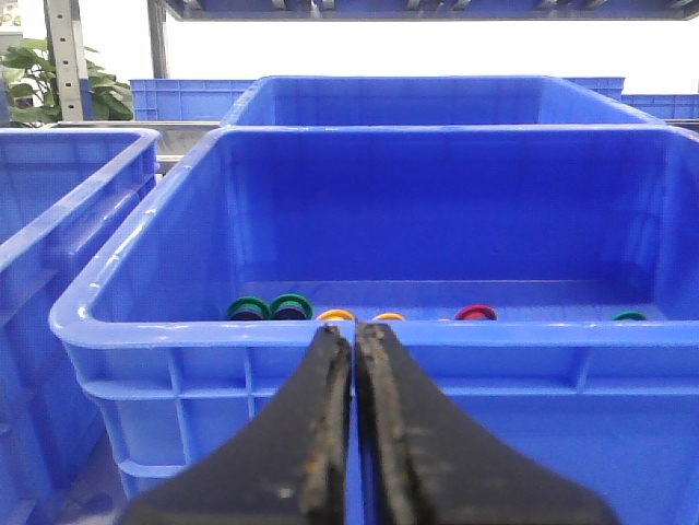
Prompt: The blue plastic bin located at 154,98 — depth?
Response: around 1.517 meters

